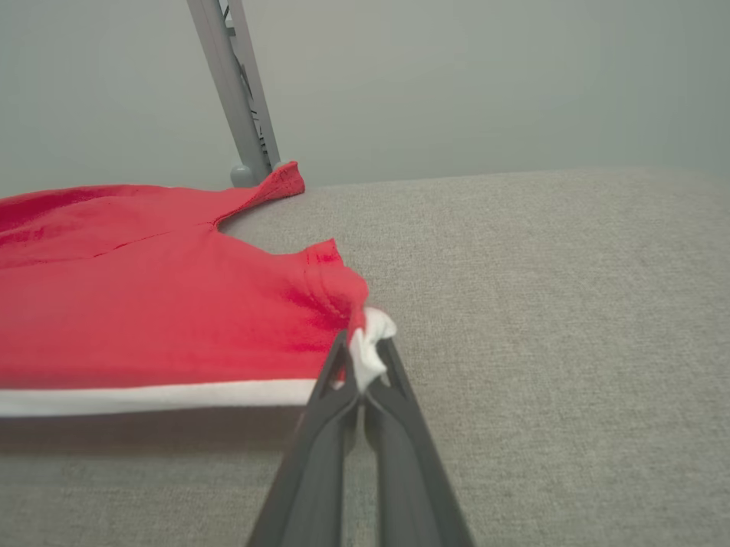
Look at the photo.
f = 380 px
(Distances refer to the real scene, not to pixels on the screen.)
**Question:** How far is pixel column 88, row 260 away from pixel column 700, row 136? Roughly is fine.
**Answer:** around 32 in

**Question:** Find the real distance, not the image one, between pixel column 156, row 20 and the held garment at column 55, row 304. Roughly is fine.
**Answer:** around 19 in

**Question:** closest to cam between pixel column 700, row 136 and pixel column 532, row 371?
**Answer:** pixel column 532, row 371

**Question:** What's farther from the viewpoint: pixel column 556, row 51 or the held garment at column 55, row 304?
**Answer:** pixel column 556, row 51

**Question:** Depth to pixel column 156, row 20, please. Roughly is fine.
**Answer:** around 20 in

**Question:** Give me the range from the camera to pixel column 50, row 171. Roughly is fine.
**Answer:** around 25 in

